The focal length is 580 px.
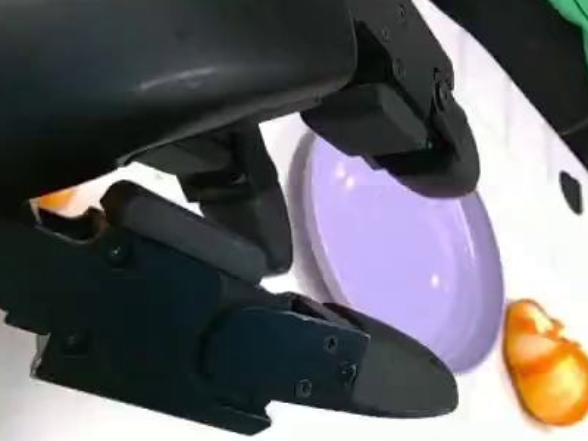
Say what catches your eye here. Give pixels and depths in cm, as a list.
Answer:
- plate (403, 249): 40.2 cm

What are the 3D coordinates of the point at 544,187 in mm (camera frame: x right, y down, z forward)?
(277, -37, 616)

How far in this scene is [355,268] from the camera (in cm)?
36.0

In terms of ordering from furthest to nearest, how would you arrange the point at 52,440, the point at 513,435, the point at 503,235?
the point at 503,235 > the point at 513,435 > the point at 52,440

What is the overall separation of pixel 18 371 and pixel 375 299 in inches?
8.10

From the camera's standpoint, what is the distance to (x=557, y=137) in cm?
69.9

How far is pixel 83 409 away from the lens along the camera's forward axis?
234mm

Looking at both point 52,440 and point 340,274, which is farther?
point 340,274

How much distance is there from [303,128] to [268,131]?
0.032 meters

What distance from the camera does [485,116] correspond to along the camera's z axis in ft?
1.886

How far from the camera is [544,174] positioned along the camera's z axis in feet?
2.064

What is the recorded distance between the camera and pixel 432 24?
0.564 metres

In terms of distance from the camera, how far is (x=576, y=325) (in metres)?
0.551

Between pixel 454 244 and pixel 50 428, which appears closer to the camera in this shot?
pixel 50 428

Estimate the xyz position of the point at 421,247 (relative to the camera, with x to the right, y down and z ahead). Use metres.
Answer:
(0.093, 0.020, 0.415)

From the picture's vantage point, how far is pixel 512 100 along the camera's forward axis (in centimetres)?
63.5

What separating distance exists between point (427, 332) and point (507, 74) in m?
0.402

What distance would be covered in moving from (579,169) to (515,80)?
157 mm
